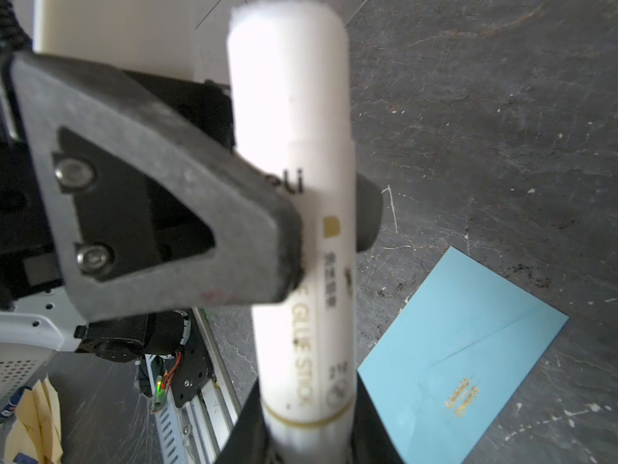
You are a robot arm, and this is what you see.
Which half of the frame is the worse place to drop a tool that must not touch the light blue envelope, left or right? right
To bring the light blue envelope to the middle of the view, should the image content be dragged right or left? left
